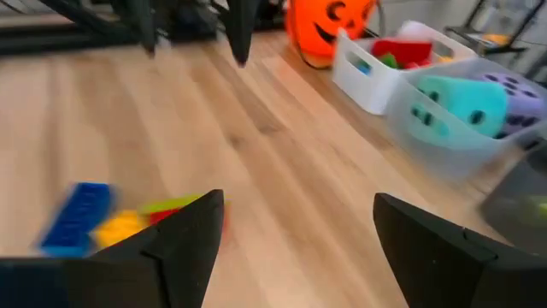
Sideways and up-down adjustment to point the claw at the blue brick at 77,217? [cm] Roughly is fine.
Needs 18 cm to the left and 8 cm down to point at the blue brick at 77,217.
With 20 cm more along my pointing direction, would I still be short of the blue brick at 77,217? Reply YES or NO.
NO
